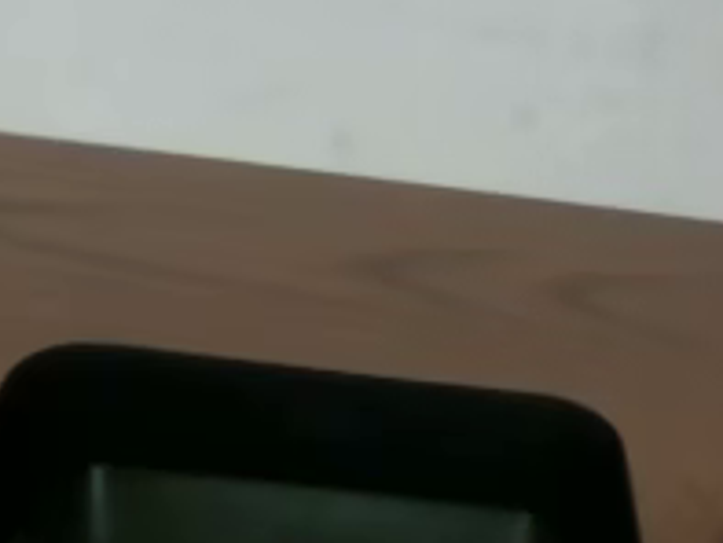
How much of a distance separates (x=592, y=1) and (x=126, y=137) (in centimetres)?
24.6

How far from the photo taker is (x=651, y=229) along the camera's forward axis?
59.9 centimetres

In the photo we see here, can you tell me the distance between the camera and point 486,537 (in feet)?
1.22

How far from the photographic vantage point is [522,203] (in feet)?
2.01

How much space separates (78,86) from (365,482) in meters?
0.32

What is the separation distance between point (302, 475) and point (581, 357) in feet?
0.48

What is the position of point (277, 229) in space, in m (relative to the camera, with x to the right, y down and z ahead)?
(-0.039, -0.018, 0.559)

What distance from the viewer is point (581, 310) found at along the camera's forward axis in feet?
1.69

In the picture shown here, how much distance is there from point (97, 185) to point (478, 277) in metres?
0.19

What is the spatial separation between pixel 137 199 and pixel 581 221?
21.8 centimetres

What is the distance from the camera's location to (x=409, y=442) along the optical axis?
378mm

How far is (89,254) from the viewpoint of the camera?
51.9 centimetres

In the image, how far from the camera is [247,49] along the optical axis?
605mm

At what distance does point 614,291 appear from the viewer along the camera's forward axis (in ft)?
1.76

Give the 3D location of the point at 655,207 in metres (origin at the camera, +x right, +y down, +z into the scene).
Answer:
(0.152, -0.032, 0.619)

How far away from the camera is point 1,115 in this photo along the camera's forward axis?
63.3cm

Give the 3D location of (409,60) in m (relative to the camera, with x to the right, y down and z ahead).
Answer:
(0.024, -0.103, 0.598)
